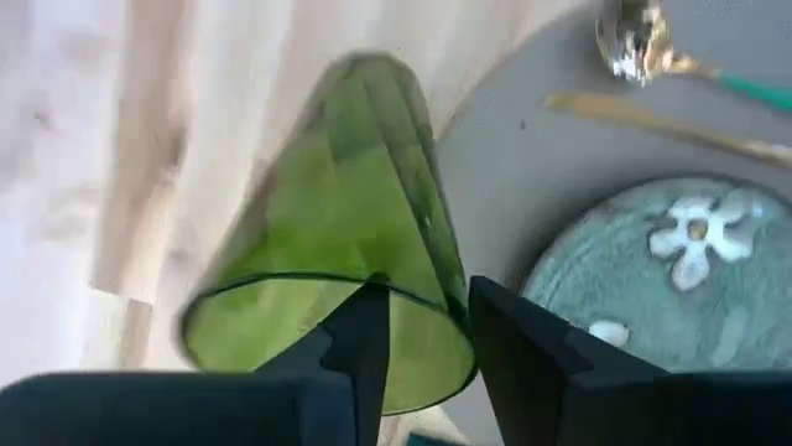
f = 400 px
What is the full left/right, up/down, forward/back move of the jaws toward the teal handle at [751, 87]?
=> 0.210 m to the right / 0.053 m up / 0.167 m forward.
